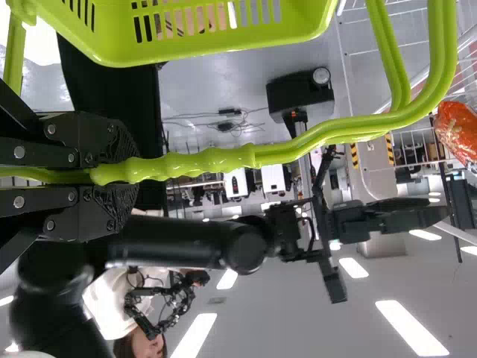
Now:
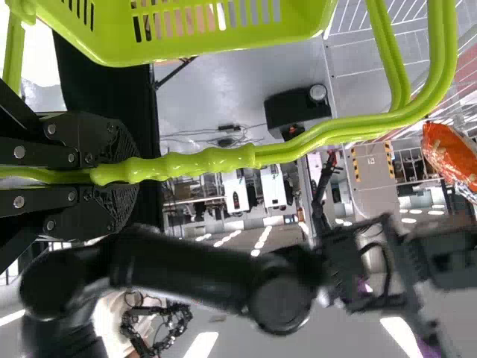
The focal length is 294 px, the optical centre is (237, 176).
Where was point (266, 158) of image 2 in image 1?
moved
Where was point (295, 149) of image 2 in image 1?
moved
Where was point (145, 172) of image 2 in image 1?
moved
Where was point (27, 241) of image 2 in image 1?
on the gripper
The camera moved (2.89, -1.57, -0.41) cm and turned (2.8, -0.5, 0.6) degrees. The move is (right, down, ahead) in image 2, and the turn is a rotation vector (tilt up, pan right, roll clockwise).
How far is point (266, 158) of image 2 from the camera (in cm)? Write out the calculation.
Same point in image 1: it moved, so can't triangulate
Estimated depth ≈ 16.3 cm
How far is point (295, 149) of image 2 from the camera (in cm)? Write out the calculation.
Same point in image 1: it moved, so can't triangulate
Estimated depth ≈ 16.2 cm
